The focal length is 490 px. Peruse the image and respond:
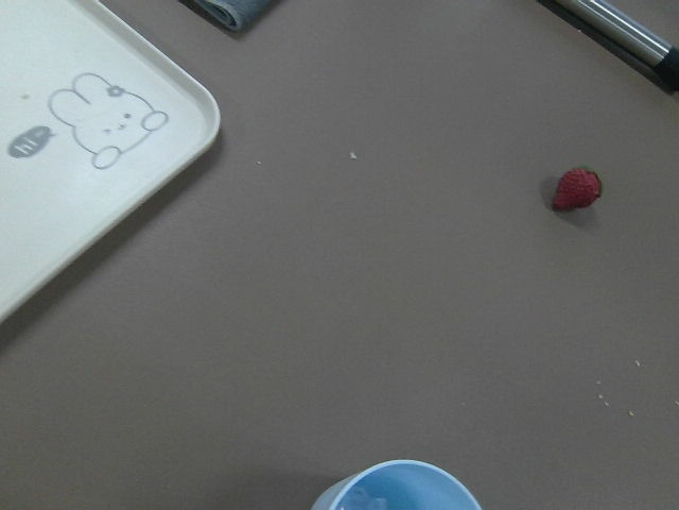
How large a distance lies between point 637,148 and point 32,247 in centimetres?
47.7

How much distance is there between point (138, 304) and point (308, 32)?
0.826ft

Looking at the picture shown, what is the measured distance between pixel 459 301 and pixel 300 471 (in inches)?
5.94

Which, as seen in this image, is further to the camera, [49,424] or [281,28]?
[281,28]

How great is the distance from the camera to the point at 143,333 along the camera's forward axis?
281 mm

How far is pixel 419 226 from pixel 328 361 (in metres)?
0.119

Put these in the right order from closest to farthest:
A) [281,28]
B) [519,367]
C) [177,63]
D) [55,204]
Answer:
[55,204] → [519,367] → [177,63] → [281,28]

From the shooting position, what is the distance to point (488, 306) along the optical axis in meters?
0.342

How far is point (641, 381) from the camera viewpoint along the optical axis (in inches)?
13.75

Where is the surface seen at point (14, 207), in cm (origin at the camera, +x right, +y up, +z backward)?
(-19.0, 2.9, -28.7)

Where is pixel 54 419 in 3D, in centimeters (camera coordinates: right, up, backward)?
(-14.8, -8.3, -25.5)

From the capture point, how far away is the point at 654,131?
454mm

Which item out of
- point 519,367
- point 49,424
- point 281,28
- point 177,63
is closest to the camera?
point 49,424

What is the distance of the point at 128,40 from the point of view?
346 mm

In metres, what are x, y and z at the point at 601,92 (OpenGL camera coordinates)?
(0.241, 0.152, -0.455)

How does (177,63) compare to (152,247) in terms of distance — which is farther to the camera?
(177,63)

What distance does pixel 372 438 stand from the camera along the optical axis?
0.290 metres

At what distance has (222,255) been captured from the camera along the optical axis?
309mm

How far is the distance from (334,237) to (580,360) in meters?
0.192

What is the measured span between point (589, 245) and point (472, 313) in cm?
12.3

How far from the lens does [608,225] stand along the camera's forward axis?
1.301 ft

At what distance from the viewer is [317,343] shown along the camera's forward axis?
0.303m

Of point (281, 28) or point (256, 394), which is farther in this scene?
point (281, 28)
